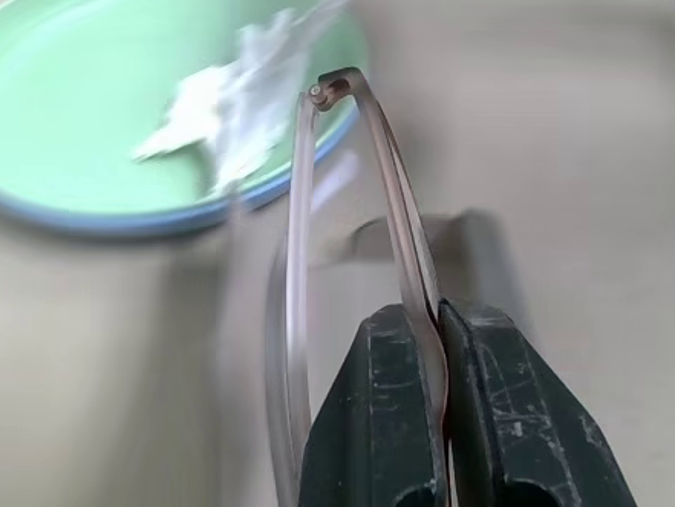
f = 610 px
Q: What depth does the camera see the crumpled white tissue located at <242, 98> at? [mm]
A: 279
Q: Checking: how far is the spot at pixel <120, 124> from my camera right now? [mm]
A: 283
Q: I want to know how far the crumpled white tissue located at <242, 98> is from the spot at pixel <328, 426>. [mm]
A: 233
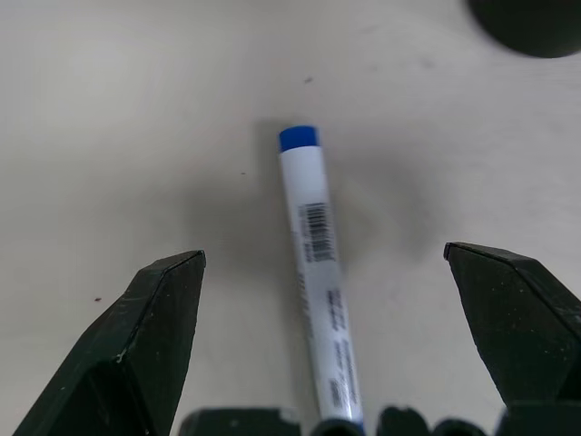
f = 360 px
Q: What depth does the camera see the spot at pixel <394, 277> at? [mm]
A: 134
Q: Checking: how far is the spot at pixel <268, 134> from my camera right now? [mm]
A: 139
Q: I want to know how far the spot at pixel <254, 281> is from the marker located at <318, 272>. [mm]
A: 27
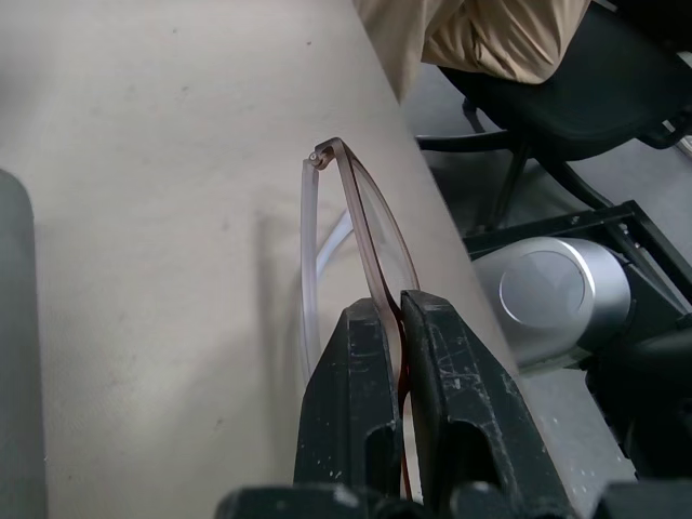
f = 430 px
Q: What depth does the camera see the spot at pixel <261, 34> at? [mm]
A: 233
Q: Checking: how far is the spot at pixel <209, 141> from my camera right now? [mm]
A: 189
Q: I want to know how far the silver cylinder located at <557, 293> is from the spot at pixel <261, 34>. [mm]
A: 259
